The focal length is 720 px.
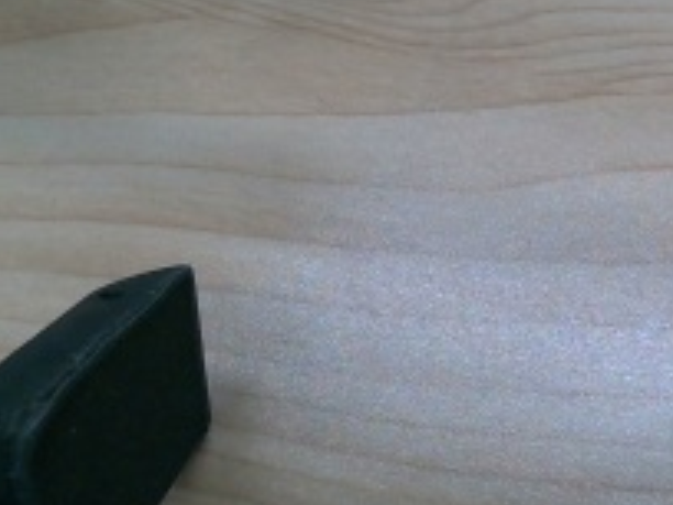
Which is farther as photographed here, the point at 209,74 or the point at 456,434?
the point at 209,74

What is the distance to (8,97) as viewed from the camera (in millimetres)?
98

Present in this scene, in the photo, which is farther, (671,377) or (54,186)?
(54,186)

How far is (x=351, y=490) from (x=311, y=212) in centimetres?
3.1

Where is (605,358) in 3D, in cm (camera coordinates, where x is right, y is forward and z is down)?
(2.8, 7.1, 1.1)

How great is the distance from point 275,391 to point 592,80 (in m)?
0.06

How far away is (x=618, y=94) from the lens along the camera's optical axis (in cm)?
8.7

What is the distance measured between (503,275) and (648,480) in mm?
26

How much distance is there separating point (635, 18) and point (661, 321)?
1.76 inches

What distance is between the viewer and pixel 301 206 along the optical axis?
8.5cm

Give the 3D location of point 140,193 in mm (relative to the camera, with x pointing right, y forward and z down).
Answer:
(-22, 88, -7)

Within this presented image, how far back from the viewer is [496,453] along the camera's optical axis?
6.8 cm

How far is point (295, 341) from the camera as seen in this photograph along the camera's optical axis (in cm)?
7.7

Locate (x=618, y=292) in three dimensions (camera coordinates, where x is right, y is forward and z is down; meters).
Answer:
(0.031, 0.074, 0.004)

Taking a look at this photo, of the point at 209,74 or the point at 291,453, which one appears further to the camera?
the point at 209,74

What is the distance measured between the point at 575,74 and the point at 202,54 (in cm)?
4.9

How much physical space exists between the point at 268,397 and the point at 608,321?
3.6 centimetres

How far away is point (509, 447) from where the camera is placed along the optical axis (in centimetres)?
6.9

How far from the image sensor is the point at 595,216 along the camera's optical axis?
0.259ft

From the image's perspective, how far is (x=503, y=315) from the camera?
75 mm

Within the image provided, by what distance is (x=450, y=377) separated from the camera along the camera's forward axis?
73mm
